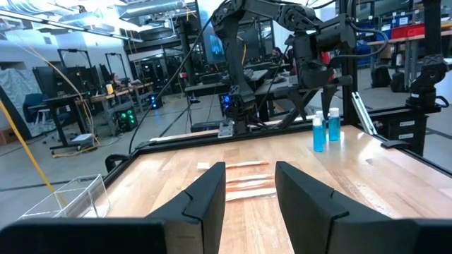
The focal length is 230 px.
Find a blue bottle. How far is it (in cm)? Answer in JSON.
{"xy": [335, 118], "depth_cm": 62.9}
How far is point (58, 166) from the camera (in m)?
3.337
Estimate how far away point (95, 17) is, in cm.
471.6
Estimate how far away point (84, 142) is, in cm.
388.7
